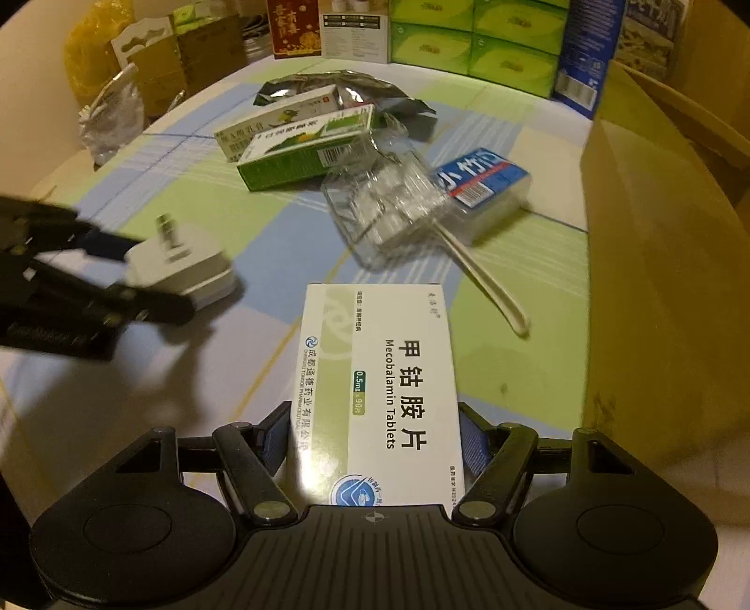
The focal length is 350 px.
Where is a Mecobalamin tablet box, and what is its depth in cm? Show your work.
Position in the image: (380, 390)
Edges: (292, 398), (457, 398)
Size in pixels = 457 - 292 = 165 px
Actual size ≈ 6.3 cm
Distance from the camera = focal length * actual size / size in pixels = 350 * 6.3 / 165 = 13.4 cm
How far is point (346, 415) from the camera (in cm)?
12.6
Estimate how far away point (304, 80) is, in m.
0.298
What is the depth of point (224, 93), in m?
0.427
